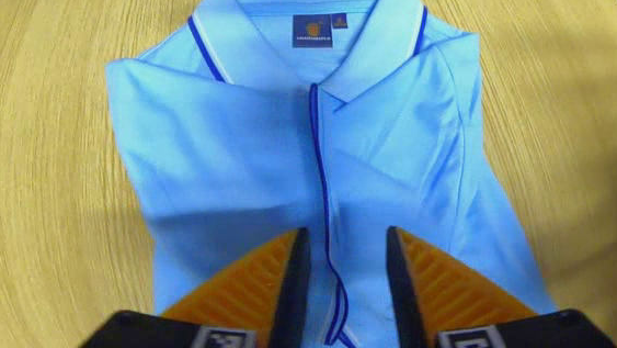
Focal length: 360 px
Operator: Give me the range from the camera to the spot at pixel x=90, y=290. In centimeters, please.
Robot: Looks like 20.5 cm.
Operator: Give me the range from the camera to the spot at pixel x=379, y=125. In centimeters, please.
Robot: Looks like 22.0 cm.
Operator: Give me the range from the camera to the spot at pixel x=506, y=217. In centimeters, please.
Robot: Looks like 21.2 cm.
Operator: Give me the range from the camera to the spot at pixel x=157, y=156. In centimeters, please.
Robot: Looks like 21.7 cm.
